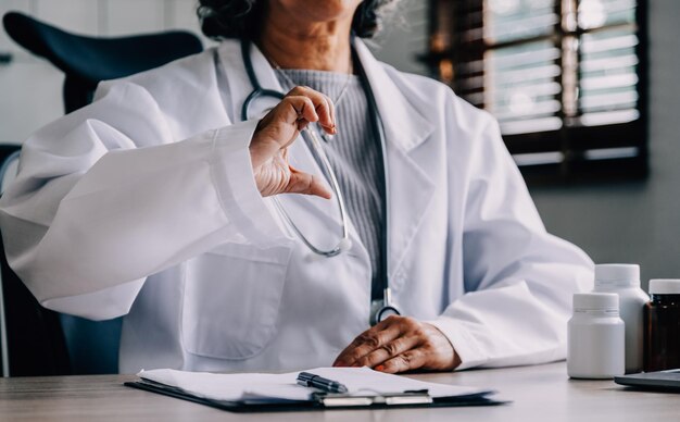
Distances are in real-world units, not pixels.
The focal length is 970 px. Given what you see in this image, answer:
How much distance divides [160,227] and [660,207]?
5.30ft

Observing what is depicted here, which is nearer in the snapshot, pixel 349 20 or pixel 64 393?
pixel 64 393

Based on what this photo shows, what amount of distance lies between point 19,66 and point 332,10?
155cm

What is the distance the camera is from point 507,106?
2.86m

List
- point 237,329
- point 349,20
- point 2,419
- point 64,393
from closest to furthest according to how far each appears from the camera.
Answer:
point 2,419, point 64,393, point 237,329, point 349,20

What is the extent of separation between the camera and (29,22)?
62.0 inches

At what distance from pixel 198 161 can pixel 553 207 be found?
1.79 m

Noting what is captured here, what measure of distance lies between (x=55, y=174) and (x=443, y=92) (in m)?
0.70

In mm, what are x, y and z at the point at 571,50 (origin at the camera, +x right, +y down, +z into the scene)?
(634, -438, 2652)

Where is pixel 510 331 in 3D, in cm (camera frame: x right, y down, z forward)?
(22, 16, 127)

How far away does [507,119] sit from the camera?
284 cm

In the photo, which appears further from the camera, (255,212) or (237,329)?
(237,329)

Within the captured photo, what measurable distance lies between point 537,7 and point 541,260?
147cm

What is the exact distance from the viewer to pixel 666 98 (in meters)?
2.38

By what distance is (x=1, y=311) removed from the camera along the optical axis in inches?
98.7

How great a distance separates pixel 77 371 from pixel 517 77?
1837 mm

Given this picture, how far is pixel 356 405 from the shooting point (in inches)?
30.8

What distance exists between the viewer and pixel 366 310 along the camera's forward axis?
140 centimetres

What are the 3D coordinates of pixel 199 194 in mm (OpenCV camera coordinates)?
(-151, -18, 1042)

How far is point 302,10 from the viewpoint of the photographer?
1.47 meters

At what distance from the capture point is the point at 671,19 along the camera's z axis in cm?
237

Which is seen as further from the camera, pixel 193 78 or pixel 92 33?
pixel 92 33

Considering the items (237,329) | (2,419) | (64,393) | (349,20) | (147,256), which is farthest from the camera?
(349,20)
